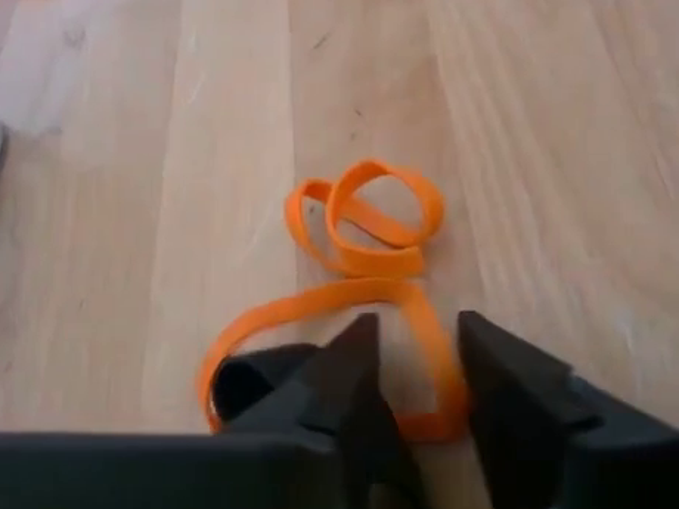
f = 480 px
How far back from the lens is point column 415, row 56, in cm?
Answer: 14.5 cm.
For this image, determine the depth of point column 30, row 164. Use cm.
Answer: 18.7 cm.
please estimate depth for point column 107, row 118
Use cm.
Answer: 18.3 cm.
How much distance separates the camera from point column 639, row 95, in cm?
Answer: 11.5 cm.
Can you tell if point column 507, row 378 is more than 4.2 cm away from the camera? True or false?
Answer: True.
Say which is more distant from the camera: point column 24, row 326 or point column 400, row 477.
Answer: Point column 24, row 326.
